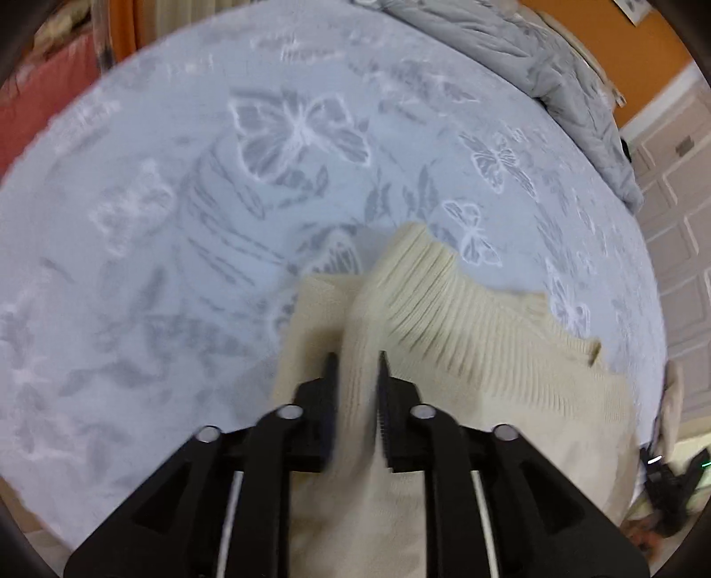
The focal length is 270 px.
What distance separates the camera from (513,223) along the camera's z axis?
25.4 cm

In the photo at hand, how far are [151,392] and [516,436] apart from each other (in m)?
0.165

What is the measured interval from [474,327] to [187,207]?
20.6cm

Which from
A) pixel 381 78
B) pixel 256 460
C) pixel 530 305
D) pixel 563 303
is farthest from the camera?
pixel 381 78

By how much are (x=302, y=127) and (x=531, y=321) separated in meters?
0.257

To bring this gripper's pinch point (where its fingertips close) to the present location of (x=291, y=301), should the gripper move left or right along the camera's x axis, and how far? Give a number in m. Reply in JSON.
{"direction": "left", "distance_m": 0.036}

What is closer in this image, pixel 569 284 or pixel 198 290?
pixel 198 290

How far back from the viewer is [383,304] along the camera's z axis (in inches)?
5.34

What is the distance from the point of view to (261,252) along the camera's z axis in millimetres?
155

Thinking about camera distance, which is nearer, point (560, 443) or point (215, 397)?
point (215, 397)

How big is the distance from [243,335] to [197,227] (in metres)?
0.074

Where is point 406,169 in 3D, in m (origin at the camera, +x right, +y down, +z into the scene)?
(0.046, -0.105, 0.222)

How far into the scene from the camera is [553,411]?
0.589 feet

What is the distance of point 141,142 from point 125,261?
0.113 metres

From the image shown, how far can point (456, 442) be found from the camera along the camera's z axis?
0.063m

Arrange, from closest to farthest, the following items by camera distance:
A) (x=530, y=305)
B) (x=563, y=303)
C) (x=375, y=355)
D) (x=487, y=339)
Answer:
1. (x=375, y=355)
2. (x=487, y=339)
3. (x=530, y=305)
4. (x=563, y=303)

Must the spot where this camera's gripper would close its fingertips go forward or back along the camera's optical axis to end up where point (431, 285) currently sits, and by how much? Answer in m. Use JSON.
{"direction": "forward", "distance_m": 0.025}

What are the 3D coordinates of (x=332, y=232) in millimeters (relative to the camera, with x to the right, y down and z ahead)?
(-15, -37, 176)

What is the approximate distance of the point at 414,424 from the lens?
7.4 cm

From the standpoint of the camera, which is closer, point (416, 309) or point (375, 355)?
point (375, 355)

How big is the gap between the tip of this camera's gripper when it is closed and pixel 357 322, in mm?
21

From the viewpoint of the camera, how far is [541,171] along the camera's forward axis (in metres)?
0.350

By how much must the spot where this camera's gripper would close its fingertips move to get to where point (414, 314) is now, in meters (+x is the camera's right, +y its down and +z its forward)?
(0.033, -0.021, 0.019)

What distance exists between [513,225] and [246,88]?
30.9 centimetres

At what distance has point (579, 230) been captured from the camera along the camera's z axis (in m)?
0.331

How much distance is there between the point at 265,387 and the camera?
13.2 centimetres

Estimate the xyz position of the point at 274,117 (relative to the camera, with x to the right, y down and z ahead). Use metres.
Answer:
(-0.069, -0.149, 0.196)
